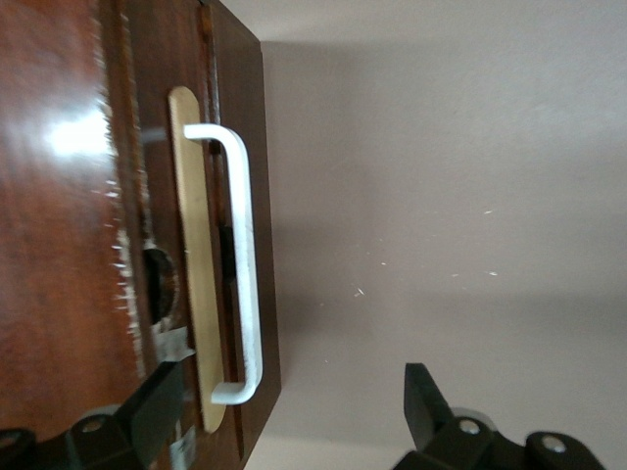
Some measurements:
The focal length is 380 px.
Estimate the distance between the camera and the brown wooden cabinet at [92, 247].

As far as I can tell, the brown wooden cabinet at [92, 247] is 16.7 centimetres from the camera.

